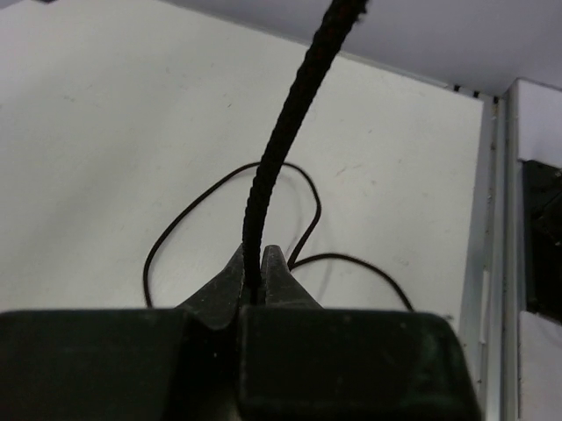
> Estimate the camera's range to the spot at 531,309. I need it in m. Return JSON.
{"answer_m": 0.296}
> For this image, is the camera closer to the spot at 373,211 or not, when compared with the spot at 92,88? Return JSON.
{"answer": true}
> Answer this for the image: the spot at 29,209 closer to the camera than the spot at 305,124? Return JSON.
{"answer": true}
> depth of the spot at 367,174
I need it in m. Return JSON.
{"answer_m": 0.375}
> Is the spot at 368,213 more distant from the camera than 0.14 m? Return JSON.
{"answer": true}
